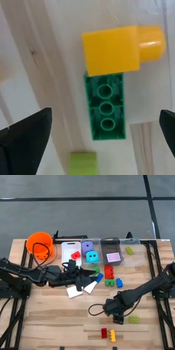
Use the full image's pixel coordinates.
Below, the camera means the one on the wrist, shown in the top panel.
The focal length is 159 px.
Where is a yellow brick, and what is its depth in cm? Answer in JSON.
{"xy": [123, 47], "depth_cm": 10.9}
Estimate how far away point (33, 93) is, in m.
0.16
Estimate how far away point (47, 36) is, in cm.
14.1
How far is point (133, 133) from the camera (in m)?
0.17
